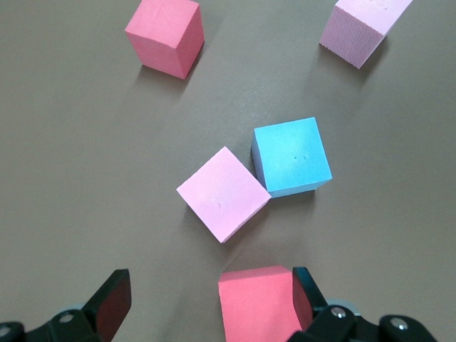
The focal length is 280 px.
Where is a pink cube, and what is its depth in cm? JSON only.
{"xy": [222, 203], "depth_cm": 24.2}
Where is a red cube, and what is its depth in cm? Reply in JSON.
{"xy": [260, 303], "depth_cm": 22.5}
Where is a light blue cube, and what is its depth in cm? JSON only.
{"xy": [292, 156], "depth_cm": 24.9}
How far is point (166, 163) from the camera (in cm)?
31.3
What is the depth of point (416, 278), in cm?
27.7
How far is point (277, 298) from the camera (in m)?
0.225
